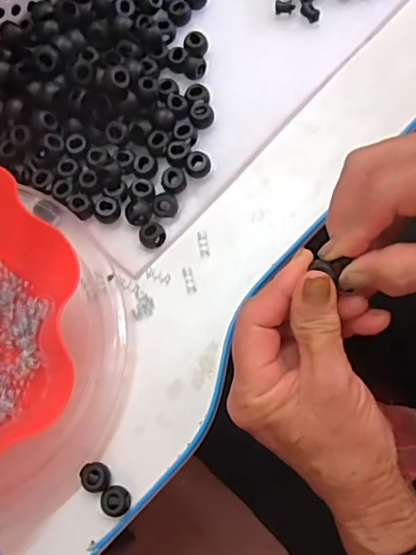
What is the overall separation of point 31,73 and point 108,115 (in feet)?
0.193

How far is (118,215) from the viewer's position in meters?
0.374

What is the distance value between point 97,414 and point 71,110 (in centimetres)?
20.8

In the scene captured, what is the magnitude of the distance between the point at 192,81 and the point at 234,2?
78 millimetres

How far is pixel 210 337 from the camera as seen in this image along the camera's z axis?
354 millimetres

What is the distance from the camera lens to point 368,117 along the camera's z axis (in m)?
0.392

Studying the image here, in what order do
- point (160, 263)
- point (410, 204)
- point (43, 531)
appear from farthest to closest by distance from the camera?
point (160, 263) → point (43, 531) → point (410, 204)

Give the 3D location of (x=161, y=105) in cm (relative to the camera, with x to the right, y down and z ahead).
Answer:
(-3.3, -12.2, 39.6)

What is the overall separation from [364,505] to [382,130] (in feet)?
0.839

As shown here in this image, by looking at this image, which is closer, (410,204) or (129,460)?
(410,204)

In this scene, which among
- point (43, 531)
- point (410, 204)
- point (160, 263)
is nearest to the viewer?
point (410, 204)

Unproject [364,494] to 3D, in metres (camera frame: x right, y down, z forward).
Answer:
(0.075, 0.104, 0.254)

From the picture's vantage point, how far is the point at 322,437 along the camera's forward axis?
0.821 feet

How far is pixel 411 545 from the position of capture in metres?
0.260

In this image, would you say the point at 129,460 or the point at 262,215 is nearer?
the point at 129,460

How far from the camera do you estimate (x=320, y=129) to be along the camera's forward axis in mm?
390

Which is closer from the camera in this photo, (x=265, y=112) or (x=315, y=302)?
(x=315, y=302)

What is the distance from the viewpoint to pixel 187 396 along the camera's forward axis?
13.49 inches

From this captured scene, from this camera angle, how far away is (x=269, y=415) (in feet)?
0.855

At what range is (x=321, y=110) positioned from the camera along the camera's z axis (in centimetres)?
39.6

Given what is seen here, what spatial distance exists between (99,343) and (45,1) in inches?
9.75

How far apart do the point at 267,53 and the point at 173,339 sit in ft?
0.733

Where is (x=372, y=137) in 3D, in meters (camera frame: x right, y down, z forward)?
(0.115, -0.098, 0.388)
